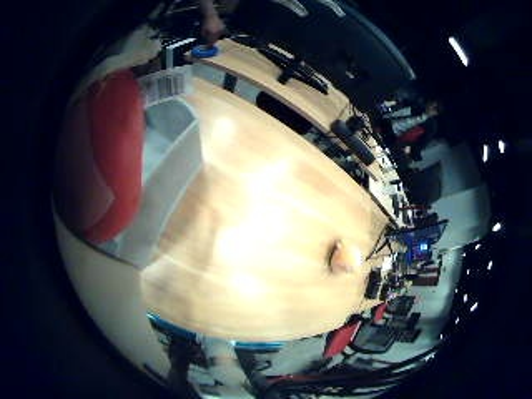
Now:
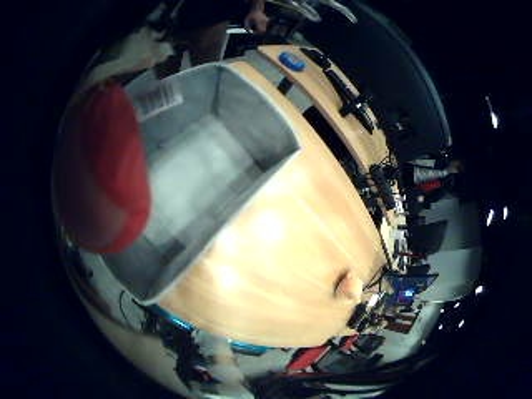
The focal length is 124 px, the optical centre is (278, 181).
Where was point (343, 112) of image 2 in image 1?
[282, 79]
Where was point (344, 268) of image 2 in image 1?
[332, 239]
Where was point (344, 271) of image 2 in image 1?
[333, 243]
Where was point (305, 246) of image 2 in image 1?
[270, 225]
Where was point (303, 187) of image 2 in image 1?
[250, 163]
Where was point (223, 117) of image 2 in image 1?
[154, 124]
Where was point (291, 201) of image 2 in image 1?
[239, 181]
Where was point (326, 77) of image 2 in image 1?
[262, 54]
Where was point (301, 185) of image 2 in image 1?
[248, 162]
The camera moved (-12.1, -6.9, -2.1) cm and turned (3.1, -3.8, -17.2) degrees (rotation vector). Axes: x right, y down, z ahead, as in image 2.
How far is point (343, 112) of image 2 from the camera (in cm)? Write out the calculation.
In image 1: (282, 79)
Lens distortion: too large to triangulate
Depth ≈ 46.5 cm
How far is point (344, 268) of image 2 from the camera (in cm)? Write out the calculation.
In image 1: (332, 239)
Lens distortion: too large to triangulate
Depth ≈ 42.3 cm
